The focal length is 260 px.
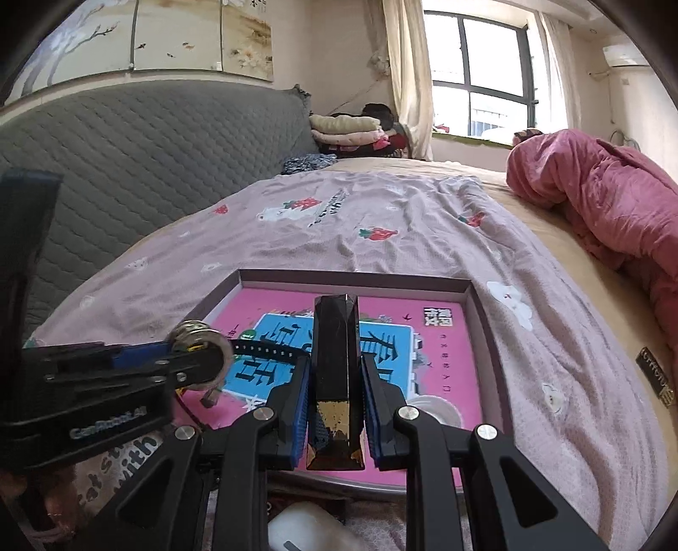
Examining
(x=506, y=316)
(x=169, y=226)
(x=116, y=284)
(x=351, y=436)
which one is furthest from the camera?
(x=169, y=226)

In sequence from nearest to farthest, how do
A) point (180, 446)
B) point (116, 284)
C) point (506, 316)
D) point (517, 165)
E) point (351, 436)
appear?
point (180, 446)
point (351, 436)
point (506, 316)
point (116, 284)
point (517, 165)

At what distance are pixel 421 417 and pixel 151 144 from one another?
931 millimetres

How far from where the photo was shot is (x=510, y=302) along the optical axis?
282mm

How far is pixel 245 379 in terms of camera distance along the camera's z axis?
21.5cm

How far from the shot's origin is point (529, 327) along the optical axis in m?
0.244

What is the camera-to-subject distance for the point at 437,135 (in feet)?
7.305

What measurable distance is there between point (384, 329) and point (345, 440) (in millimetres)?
178

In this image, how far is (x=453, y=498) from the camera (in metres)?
0.041

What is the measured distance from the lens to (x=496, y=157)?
2103 millimetres

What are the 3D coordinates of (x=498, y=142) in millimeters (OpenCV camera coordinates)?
(1730, -1654, 2016)

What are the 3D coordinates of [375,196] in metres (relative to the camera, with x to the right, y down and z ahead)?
(0.102, -0.265, 0.647)

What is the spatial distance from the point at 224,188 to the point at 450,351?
3.276 feet

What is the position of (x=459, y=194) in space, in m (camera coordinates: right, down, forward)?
(0.349, -0.293, 0.645)

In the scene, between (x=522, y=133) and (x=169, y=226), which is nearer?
(x=169, y=226)

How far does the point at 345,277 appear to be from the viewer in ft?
1.002

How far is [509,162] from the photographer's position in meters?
0.744

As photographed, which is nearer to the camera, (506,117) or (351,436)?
(351,436)

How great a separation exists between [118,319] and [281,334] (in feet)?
0.899

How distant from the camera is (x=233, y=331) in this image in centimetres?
27.3

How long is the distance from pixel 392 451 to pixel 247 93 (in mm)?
1455

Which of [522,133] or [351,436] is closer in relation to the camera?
[351,436]

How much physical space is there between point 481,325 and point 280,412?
0.691 feet
